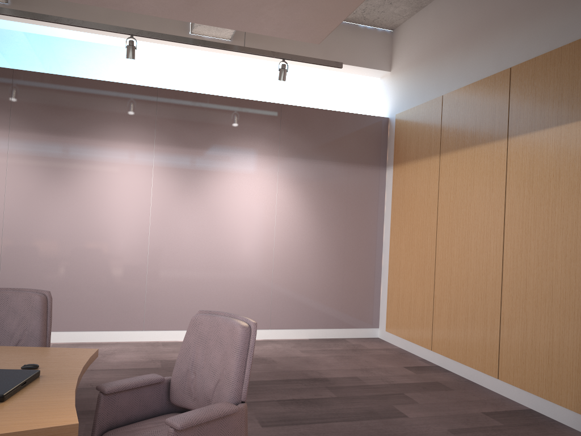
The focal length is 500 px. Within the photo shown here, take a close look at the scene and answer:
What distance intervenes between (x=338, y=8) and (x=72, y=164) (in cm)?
360

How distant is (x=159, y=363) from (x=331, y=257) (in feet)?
8.71

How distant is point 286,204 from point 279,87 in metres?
1.63

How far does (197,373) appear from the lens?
2.54 m

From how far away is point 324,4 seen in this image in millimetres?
3739

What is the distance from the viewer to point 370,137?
22.6ft

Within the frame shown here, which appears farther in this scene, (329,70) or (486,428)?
(329,70)

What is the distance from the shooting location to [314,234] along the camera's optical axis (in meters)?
6.64

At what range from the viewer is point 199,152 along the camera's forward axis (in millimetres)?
6197

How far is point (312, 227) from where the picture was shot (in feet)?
21.8

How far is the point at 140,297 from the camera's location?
5.97 meters

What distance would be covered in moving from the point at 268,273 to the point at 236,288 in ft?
1.45

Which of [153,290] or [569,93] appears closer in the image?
[569,93]

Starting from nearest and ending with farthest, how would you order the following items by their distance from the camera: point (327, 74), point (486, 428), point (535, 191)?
point (486, 428)
point (535, 191)
point (327, 74)

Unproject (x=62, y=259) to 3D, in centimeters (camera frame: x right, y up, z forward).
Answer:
(-260, -47, 572)

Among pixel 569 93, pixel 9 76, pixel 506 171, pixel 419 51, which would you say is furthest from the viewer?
pixel 419 51

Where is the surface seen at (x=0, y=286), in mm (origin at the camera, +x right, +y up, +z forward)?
(-3186, -758, 5534)

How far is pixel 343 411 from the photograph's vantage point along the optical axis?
3.96 metres

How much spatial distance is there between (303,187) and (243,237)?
103cm

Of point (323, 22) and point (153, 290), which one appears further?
point (153, 290)

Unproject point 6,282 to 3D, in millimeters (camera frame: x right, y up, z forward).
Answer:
(-3133, -711, 5551)

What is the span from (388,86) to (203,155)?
280cm

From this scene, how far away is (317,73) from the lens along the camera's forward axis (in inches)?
277
